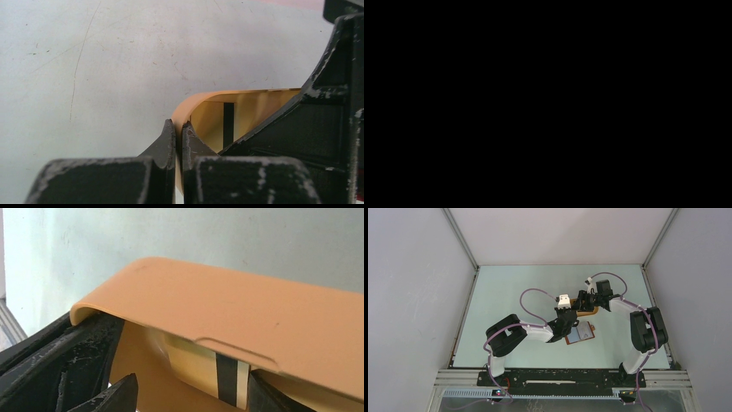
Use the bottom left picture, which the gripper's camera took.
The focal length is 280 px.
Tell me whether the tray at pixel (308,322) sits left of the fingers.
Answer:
No.
